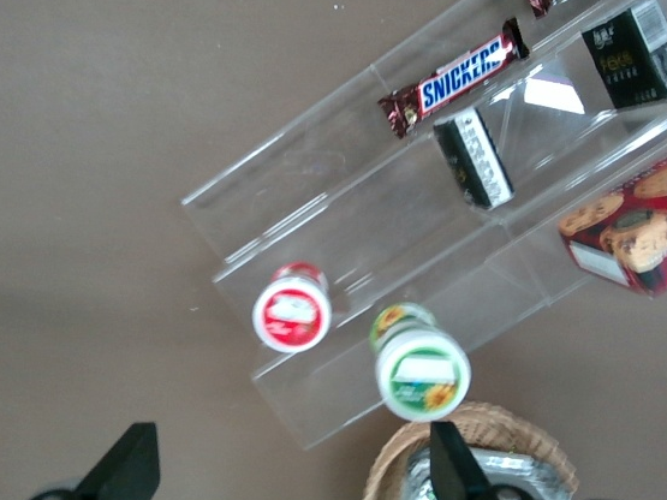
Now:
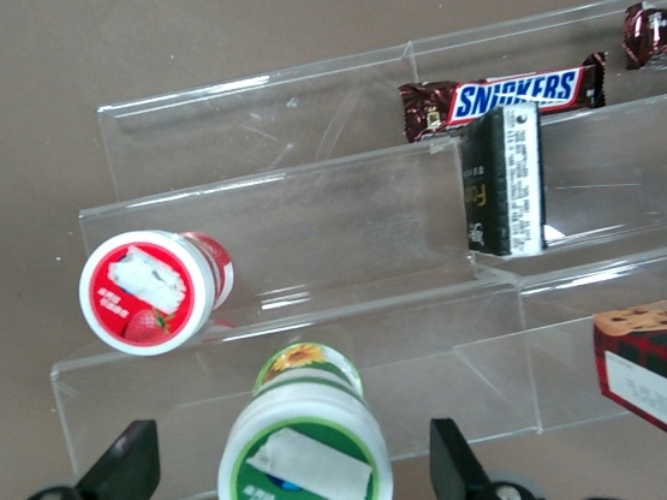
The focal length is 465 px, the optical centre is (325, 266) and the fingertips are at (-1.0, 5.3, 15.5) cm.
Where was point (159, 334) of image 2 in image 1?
[309, 335]
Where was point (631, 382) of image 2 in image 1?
[586, 259]
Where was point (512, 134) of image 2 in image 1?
[466, 133]
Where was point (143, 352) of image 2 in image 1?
[305, 348]
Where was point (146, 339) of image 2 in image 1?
[303, 341]
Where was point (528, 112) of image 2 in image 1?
[470, 115]
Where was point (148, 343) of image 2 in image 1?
[305, 342]
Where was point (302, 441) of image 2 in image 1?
[414, 361]
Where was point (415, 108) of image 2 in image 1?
[394, 112]
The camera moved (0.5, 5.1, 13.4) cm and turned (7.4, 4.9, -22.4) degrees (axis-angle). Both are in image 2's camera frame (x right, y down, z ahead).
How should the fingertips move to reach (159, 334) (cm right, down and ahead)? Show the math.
Same point in image 1: (309, 335)
Lens distortion: small
With the camera's turn undone = (309, 335) rotated by (-7.4, -4.9, 22.4) degrees = (231, 378)
Shift in x = 231 - 159 = 72 px
Pixels from centre = 231 - 325 = -94 px
Depth = (focal length * move right - pixels from centre * move ahead) / shift = (465 * 0.5 - (-94) * 13.4) / 72 = (232.5 - (-1259.6)) / 72 = 1492.1 / 72 = 20.7 cm
Right of the camera = (x - centre x) * depth / focal length = (159 - 325) * 20.7 / 465 = -7.4 cm
Down from the camera = (y - centre y) * depth / focal length = (334 - 266) * 20.7 / 465 = 3.0 cm
Offset = (right, down, depth) - fingertips = (-7.4, 3.0, 20.7) - (-1.0, 5.3, 15.5) = (-6.4, -2.3, 5.2) cm
Between the fingers? no
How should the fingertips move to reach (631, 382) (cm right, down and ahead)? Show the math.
Same point in image 1: (586, 259)
Lens distortion: small
With the camera's turn undone = (586, 259) rotated by (-7.4, -4.9, 22.4) degrees = (514, 407)
Shift in x = 514 - 631 = -117 px
Pixels from centre = 514 - 325 = 189 px
Depth = (focal length * move right - pixels from centre * move ahead) / shift = (465 * 0.5 - 189 * 13.4) / (-117) = (232.5 - 2532.6) / (-117) = -2300.1 / (-117) = 19.7 cm
Right of the camera: about 13.1 cm
Down from the camera: about 5.0 cm
Offset = (right, down, depth) - fingertips = (13.1, 5.0, 19.7) - (-1.0, 5.3, 15.5) = (14.1, -0.3, 4.2) cm
Between the fingers? no
